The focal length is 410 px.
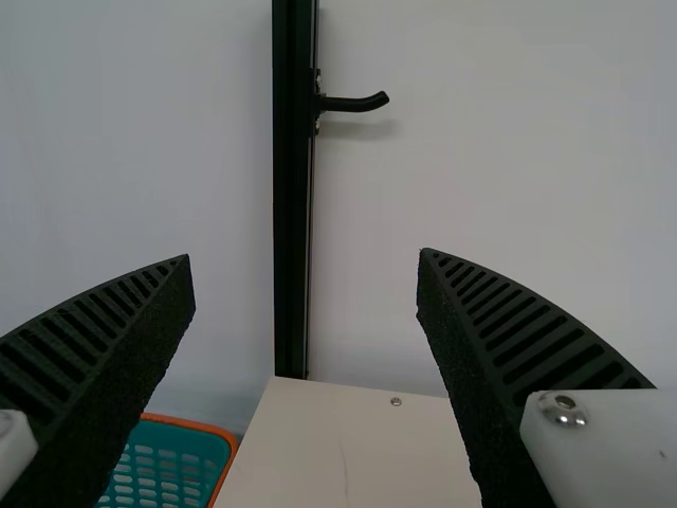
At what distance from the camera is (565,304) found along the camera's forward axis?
542 millimetres

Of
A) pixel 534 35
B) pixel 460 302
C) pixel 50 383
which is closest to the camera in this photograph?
pixel 50 383

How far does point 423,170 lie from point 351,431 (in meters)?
0.322

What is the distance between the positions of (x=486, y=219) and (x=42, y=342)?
1.632 ft

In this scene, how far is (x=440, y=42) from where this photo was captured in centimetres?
44.9

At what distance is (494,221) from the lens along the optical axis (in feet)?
1.684

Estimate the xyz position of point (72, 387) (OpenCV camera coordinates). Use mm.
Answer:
(-50, 26, 77)

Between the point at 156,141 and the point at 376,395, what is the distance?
1.411 feet

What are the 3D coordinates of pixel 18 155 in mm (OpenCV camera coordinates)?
(-423, -122, 539)

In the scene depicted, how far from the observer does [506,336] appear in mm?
89

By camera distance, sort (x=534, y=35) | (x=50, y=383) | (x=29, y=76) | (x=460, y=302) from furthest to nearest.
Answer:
(x=29, y=76) → (x=534, y=35) → (x=460, y=302) → (x=50, y=383)

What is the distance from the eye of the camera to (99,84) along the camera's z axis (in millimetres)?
495

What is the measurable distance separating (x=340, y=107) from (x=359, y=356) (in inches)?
13.57

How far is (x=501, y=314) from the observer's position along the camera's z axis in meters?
0.094

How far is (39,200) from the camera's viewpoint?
0.562m

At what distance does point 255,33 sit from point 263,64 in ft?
0.107

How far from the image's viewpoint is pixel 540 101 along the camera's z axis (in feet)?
1.506

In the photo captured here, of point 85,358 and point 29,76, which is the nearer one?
point 85,358

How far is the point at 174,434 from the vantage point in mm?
535

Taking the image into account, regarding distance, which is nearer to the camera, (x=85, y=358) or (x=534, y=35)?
(x=85, y=358)

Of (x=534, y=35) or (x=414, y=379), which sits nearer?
(x=534, y=35)

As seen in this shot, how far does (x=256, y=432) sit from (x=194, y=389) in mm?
232

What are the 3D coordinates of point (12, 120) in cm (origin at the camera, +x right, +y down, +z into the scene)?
(-41.7, -16.2, 52.2)
